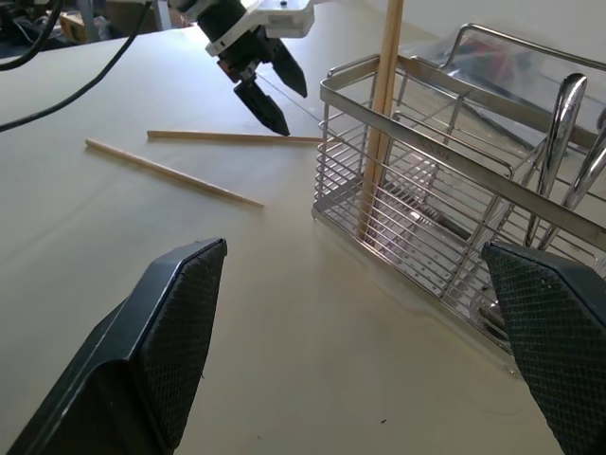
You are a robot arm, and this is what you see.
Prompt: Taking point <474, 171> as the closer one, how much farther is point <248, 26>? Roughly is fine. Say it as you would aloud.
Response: twelve centimetres

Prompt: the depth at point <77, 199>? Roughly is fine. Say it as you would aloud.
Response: thirty-seven centimetres

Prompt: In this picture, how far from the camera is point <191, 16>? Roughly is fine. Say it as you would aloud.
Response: thirty-two centimetres

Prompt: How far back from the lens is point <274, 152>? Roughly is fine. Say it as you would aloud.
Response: forty-four centimetres

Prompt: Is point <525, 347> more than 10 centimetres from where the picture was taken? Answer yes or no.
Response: no

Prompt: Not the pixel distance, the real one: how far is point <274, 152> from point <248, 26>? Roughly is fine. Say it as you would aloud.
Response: fifteen centimetres

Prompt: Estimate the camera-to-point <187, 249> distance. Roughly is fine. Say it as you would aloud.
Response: nine centimetres

